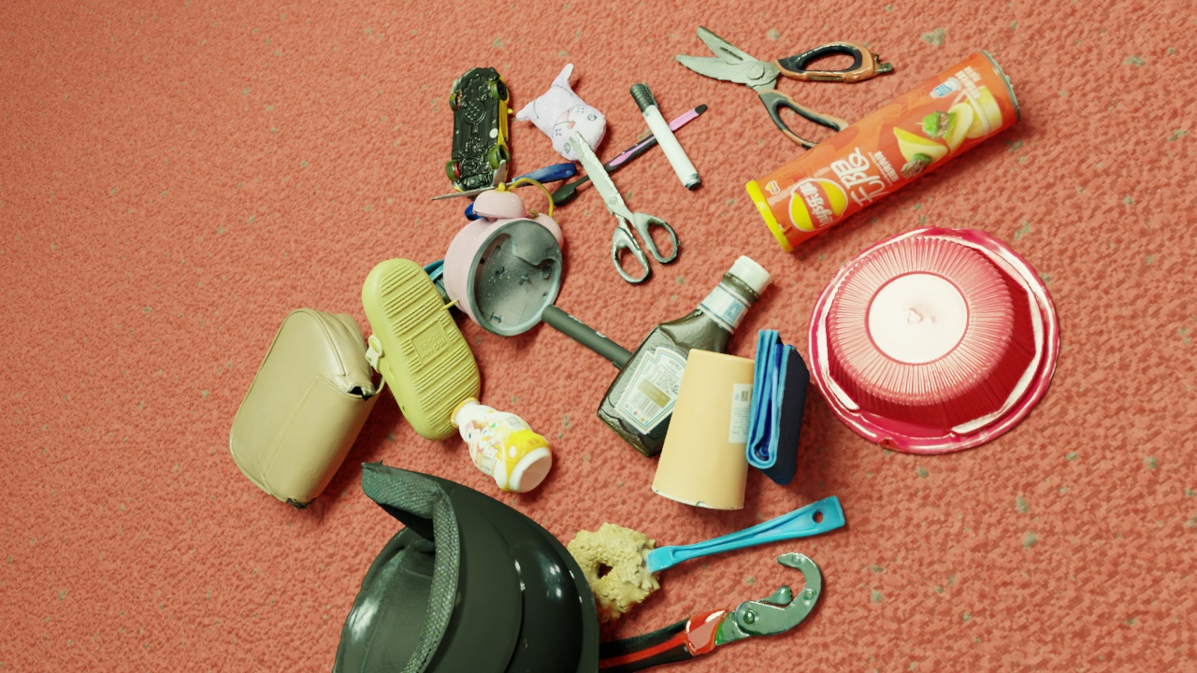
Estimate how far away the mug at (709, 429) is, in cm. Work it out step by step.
Opposite edges: (722, 353), (694, 506)
True span across the view: about 13.0 cm
Span in the image = sqrt((722 - 694)^2 + (506 - 353)^2) = 156 px
Focal length: about 860 px
Distance from the camera = focal length * true span / span in the image = 860 * 13.0 / 156 = 71.7 cm
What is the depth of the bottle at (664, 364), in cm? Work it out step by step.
Opposite edges: (741, 256), (623, 439)
True span across the view: about 19.6 cm
Span in the image = sqrt((741 - 623)^2 + (439 - 256)^2) = 218 px
Distance from the camera = focal length * true span / span in the image = 860 * 19.6 / 218 = 77.3 cm
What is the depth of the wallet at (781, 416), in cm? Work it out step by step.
Opposite edges: (779, 335), (765, 475)
True span across the view: about 11.1 cm
Span in the image = sqrt((779 - 765)^2 + (475 - 335)^2) = 141 px
Distance from the camera = focal length * true span / span in the image = 860 * 11.1 / 141 = 67.7 cm
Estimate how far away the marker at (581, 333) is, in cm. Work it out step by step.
Opposite edges: (543, 310), (627, 362)
True span across the view: about 9.7 cm
Span in the image = sqrt((627 - 543)^2 + (362 - 310)^2) = 99 px
Distance from the camera = focal length * true span / span in the image = 860 * 9.7 / 99 = 84.3 cm
